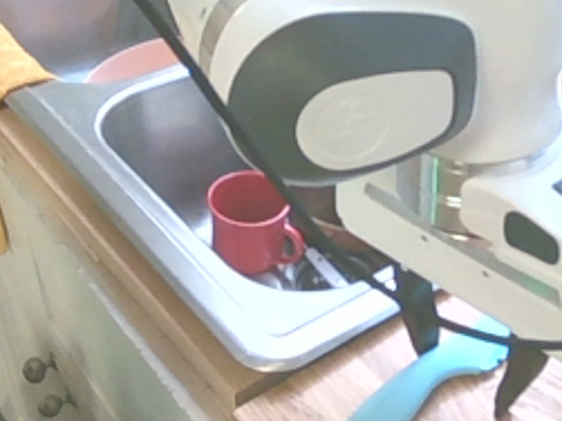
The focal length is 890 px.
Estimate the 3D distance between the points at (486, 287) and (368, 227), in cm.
9.4
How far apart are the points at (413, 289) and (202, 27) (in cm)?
24.4
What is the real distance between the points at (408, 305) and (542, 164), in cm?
17.8
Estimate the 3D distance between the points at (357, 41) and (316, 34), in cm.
1.6
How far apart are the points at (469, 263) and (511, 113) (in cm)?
11.5
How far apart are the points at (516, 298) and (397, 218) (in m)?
0.088
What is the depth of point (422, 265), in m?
0.535
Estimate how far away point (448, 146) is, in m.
0.427
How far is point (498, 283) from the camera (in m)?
0.488
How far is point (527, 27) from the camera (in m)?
0.384
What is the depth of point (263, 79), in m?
0.356
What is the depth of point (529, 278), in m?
0.470
